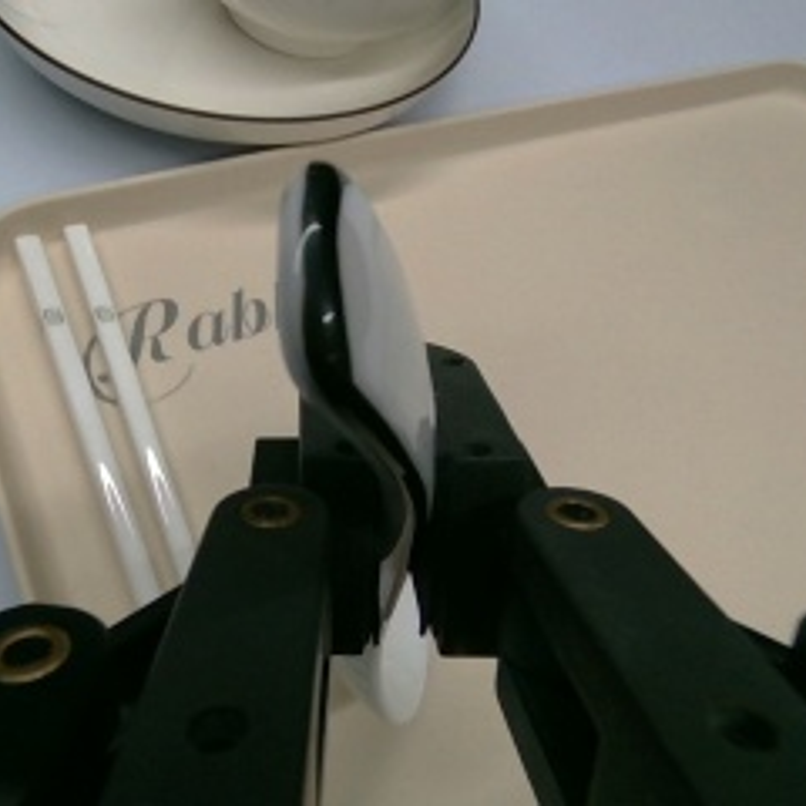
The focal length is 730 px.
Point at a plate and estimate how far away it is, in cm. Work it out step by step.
Location: (156, 58)
Opposite edges: (41, 72), (448, 72)
Size in pixels = 448 - 41 = 407 px
Actual size ≈ 12.9 cm
Depth = focal length * actual size / size in pixels = 730 * 12.9 / 407 = 23.1 cm
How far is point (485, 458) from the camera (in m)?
0.083
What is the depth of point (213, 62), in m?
0.261
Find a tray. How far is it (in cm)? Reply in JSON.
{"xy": [733, 293], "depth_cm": 25.9}
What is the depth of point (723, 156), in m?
0.297
